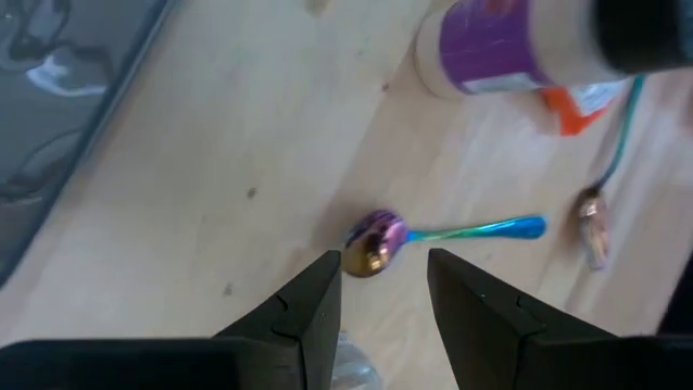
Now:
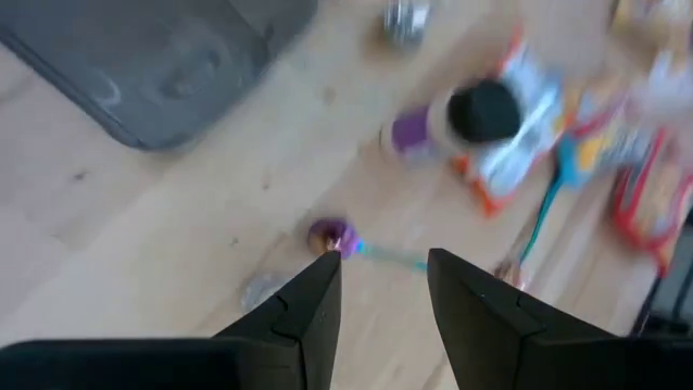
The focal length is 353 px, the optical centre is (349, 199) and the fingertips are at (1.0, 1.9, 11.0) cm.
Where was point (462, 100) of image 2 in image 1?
out of view
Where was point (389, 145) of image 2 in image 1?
[437, 66]
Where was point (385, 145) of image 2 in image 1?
[425, 67]
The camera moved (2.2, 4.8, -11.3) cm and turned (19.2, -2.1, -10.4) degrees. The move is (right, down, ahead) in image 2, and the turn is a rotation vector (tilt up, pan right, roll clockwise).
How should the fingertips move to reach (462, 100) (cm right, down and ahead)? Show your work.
In image 1: out of view, so can't triangulate
Estimated depth ≈ 21.2 cm
Right of the camera = (x − centre x) × depth / focal length = (462 − 349) × 21.2 / 353 = 6.8 cm
Down from the camera = (y − centre y) × depth / focal length = (100 − 199) × 21.2 / 353 = -5.9 cm
From the fingertips = (right, down, depth) − fingertips = (6.8, -5.9, 21.2) − (1.0, 1.9, 11.0) = (5.8, -7.8, 10.2) cm
Is that point where the fingertips would close? no
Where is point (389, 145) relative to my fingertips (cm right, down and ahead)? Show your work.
In image 1: (437, 66)
Lens distortion: small
Without the rotation = (437, 66) rotated by (-19.2, 2.1, 10.4) degrees = (457, 207)
Shift in x = 457 − 389 = 68 px
Pixels from centre = 457 − 349 = 108 px
Depth = (focal length × move right − pixels from centre × move ahead) / shift = (353 × 2.2 − 108 × (-11.3)) / 68 = (776.6 − (-1220.4)) / 68 = 1997 / 68 = 29.4 cm
Right of the camera = (x − centre x) × depth / focal length = (389 − 349) × 29.4 / 353 = 3.3 cm
Down from the camera = (y − centre y) × depth / focal length = (145 − 199) × 29.4 / 353 = -4.5 cm
From the fingertips = (right, down, depth) − fingertips = (3.3, -4.5, 29.4) − (1.0, 1.9, 11.0) = (2.3, -6.4, 18.4) cm
Is that point where the fingertips would close? no
